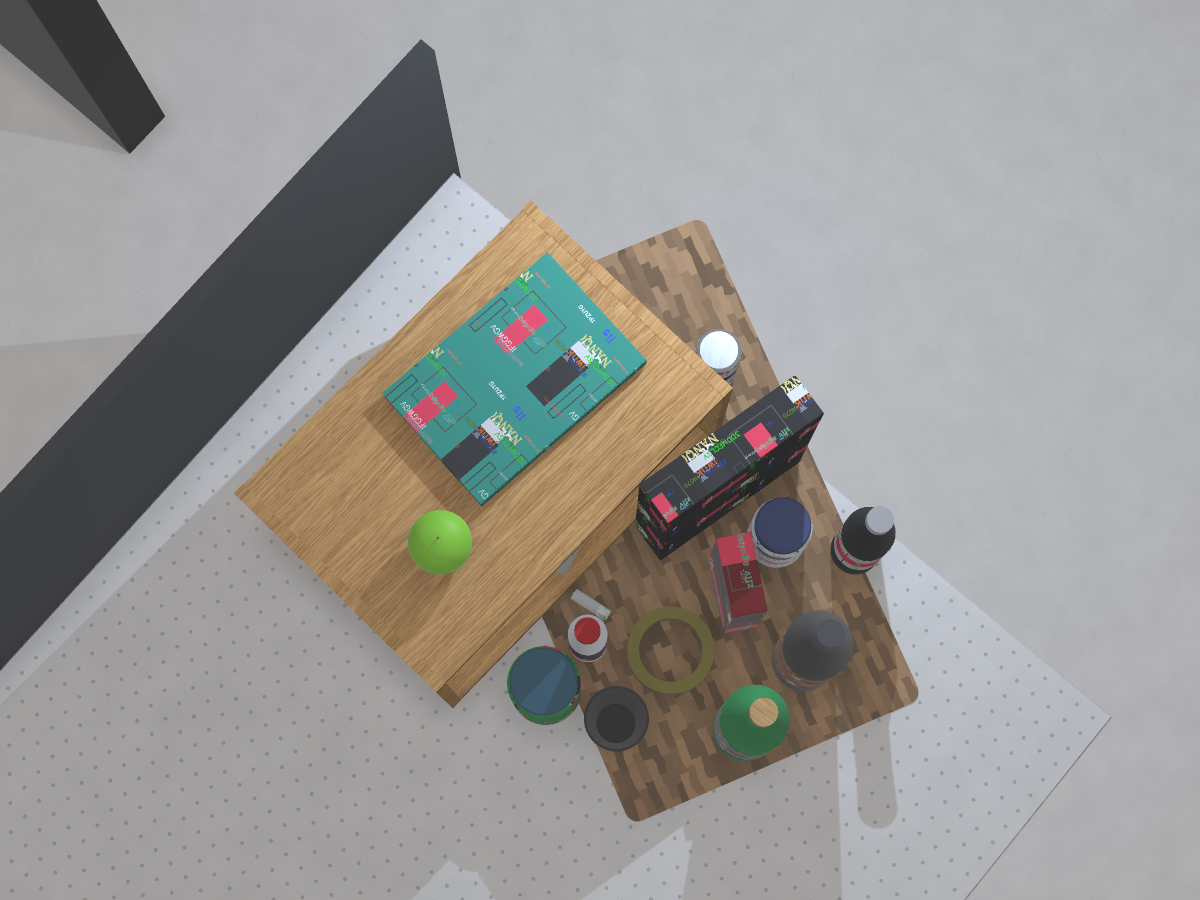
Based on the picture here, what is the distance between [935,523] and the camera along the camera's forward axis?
3.179 meters

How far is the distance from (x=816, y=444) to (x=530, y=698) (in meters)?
1.026

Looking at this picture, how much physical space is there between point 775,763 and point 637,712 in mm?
179

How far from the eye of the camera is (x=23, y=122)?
3.308m

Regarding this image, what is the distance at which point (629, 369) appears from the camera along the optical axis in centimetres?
223.6

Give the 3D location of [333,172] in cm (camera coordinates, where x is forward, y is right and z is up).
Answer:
(220.0, -28.9, 30.1)

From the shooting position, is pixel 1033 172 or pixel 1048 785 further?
pixel 1033 172

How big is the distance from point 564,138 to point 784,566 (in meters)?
1.101

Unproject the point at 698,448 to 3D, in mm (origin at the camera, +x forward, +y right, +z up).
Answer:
(2203, 107, 2)

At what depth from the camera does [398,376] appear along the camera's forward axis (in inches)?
88.69

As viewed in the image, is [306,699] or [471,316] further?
[306,699]

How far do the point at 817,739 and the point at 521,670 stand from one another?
0.377m

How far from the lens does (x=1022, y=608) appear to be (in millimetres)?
3152

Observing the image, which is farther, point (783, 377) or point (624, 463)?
point (783, 377)

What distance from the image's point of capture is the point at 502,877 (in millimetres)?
2395

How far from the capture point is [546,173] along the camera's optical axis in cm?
329.1

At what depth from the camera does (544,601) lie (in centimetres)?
244.3
